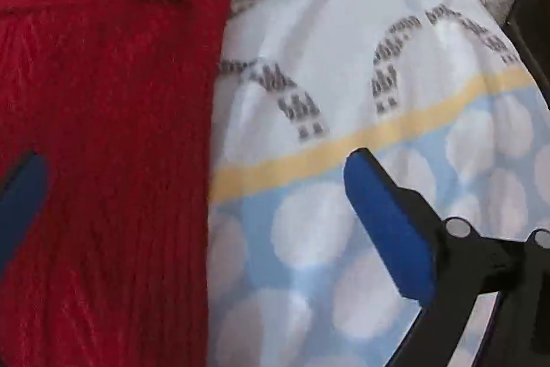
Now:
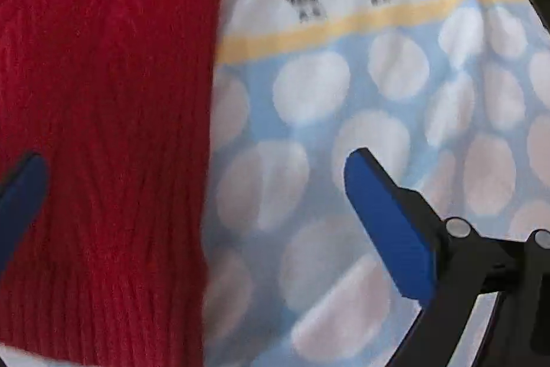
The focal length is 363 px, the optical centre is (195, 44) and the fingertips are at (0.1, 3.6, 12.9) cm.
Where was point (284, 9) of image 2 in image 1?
[282, 127]
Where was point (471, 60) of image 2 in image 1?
[479, 173]
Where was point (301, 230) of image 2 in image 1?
out of view
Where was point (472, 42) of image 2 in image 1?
[480, 149]
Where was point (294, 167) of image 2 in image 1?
[295, 318]
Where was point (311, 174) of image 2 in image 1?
[313, 324]
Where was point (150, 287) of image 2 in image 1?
out of view
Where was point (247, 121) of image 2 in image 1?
[245, 267]
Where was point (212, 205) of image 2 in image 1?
[213, 353]
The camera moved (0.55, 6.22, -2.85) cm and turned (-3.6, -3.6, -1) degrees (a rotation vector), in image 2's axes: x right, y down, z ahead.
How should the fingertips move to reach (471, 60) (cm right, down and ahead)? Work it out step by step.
Same point in image 1: (479, 173)
Lens distortion: too large to triangulate
Depth ~ 18.3 cm
Right of the camera ~ 17.7 cm
Down from the camera ~ 1.0 cm
From the fingertips = (right, down, depth) - fingertips = (17.7, 1.0, 18.3) - (0.1, 3.6, 12.9) = (17.6, -2.6, 5.4) cm
Between the fingers? no
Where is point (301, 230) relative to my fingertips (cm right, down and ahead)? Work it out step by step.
Same point in image 1: out of view, so can't triangulate
Depth ~ 14.7 cm
Right of the camera ~ 4.9 cm
Down from the camera ~ 8.6 cm
From the fingertips = (right, down, depth) - fingertips = (4.9, 8.6, 14.7) - (0.1, 3.6, 12.9) = (4.8, 5.0, 1.8) cm
Between the fingers? no
